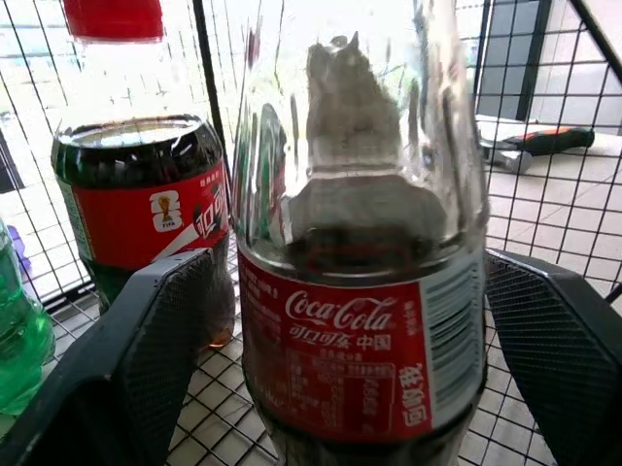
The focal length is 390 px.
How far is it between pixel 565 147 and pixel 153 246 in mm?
516

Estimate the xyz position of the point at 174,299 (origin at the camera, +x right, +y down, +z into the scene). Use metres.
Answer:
(-0.026, 0.013, 0.074)

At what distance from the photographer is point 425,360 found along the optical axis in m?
0.064

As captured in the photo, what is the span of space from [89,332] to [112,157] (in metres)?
0.083

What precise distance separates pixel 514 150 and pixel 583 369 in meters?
0.446

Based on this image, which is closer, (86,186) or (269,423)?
(269,423)

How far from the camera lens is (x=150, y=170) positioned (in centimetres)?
12.9

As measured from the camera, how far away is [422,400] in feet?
0.211

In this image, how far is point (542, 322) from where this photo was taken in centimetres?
7.2

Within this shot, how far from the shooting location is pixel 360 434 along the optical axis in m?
0.065

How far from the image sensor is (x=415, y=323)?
2.44 inches

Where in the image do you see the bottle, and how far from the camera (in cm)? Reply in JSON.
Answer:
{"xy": [355, 291], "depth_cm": 6.1}

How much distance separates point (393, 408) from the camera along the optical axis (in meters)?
0.064

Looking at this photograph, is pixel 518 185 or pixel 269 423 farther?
pixel 518 185

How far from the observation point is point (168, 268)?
78mm

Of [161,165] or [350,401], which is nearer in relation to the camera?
[350,401]

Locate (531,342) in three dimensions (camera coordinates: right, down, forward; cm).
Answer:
(4.3, 2.1, 7.5)

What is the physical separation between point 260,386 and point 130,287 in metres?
0.031
